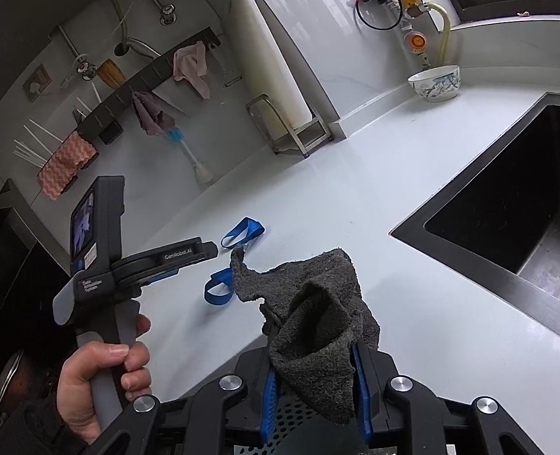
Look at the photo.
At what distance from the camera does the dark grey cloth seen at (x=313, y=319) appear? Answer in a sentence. The camera is 10.3cm from the dark grey cloth seen at (x=313, y=319).
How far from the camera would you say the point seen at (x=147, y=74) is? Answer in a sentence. I'd say 59.1cm.
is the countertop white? yes, the countertop is white.
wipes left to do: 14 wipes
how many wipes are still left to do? there are 14 wipes left to do.
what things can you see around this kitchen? there's a white counter, a dark sink, a bowl, some cloths, a hand holding a gripper device and a few things hanging on the wall.
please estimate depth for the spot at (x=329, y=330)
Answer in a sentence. It's about 9.9cm away.
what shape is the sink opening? it looks rectangular with straight edges.
